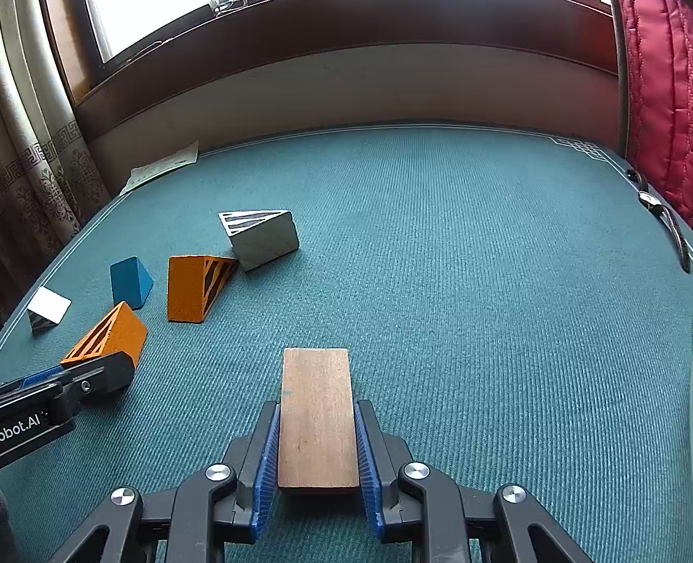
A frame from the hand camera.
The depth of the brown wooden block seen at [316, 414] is 110 mm.
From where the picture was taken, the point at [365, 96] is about 434 mm away.
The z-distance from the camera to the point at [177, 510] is 51 mm.
